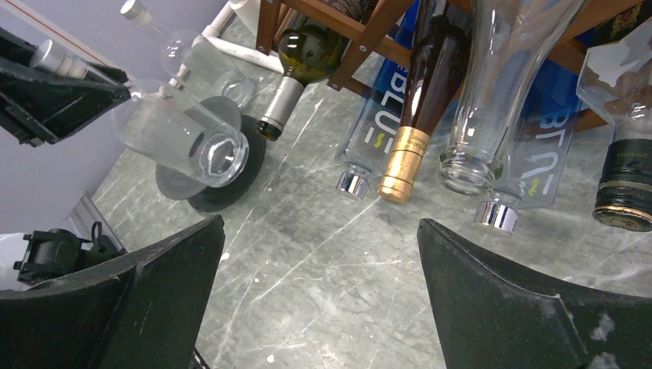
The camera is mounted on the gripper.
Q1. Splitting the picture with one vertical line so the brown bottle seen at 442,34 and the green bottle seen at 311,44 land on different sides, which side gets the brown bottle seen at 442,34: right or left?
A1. right

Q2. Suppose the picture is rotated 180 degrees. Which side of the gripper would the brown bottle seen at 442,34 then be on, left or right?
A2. left

